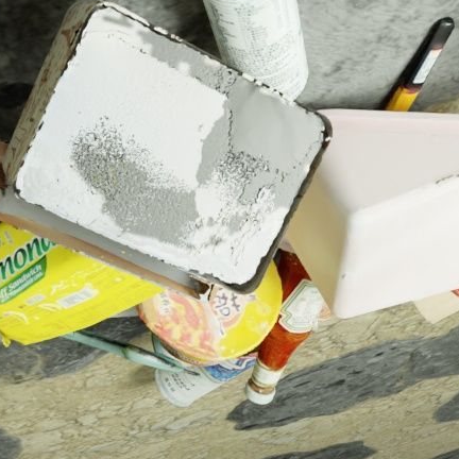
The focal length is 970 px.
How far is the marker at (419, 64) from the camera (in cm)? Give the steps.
Edge pixels: (451, 18), (394, 111)
True size across the line of sight ≈ 9.0 cm
Apparent size = √((451 − 394)² + (111 − 18)²) = 109 px
Depth = focal length × true size / apparent size = 970 × 9.0 / 109 = 80.1 cm
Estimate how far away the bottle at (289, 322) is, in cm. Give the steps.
Edge pixels: (298, 258), (260, 405)
True size across the line of sight ≈ 16.2 cm
Apparent size = √((298 − 260)² + (405 − 258)²) = 152 px
Depth = focal length × true size / apparent size = 970 × 16.2 / 152 = 103.4 cm
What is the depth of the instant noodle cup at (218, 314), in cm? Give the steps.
Edge pixels: (144, 324), (282, 285)
True size across the line of sight ≈ 14.5 cm
Apparent size = √((282 − 144)² + (324 − 285)²) = 143 px
Depth = focal length × true size / apparent size = 970 × 14.5 / 143 = 98.4 cm
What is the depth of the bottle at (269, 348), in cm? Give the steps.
Edge pixels: (161, 344), (311, 330)
True size across the line of sight ≈ 17.3 cm
Apparent size = √((311 − 161)² + (344 − 330)²) = 151 px
Depth = focal length × true size / apparent size = 970 × 17.3 / 151 = 111.1 cm
